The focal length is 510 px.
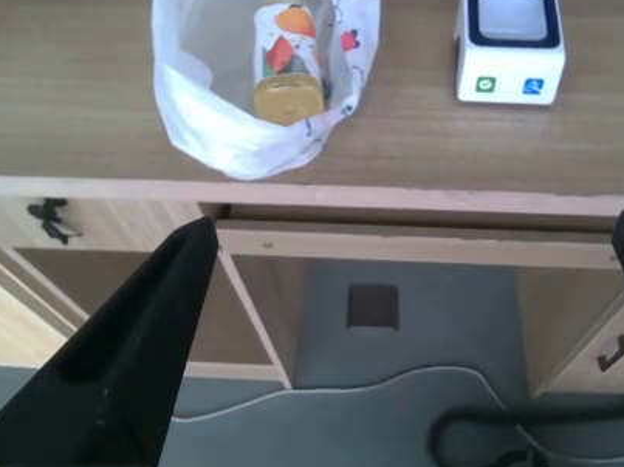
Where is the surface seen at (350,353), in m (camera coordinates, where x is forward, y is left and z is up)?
(1.115, -0.086, -0.265)

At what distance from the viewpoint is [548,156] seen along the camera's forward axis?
45.8cm

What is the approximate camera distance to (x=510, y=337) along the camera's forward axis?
3.592ft

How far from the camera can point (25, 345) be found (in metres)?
0.991

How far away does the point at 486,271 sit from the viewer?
1197mm

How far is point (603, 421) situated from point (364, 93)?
2.891 ft

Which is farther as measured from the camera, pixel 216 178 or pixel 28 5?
pixel 28 5

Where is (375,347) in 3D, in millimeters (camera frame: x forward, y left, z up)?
(1116, -141, -253)

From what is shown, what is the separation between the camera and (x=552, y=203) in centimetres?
44.0

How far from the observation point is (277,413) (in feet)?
3.471

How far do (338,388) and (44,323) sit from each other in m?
0.559

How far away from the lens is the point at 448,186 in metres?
0.448

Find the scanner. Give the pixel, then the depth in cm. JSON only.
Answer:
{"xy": [508, 42], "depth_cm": 46.6}

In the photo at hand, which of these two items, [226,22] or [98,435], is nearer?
[98,435]

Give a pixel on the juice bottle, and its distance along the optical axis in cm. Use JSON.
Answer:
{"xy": [288, 59], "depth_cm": 46.4}

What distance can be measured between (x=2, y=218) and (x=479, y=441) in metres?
0.888

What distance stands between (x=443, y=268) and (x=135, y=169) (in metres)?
0.879

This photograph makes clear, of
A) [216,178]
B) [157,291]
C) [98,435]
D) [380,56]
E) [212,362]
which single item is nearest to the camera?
[98,435]

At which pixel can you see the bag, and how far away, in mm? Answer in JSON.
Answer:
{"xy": [205, 105], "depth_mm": 401}

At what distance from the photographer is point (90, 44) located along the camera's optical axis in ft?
2.004
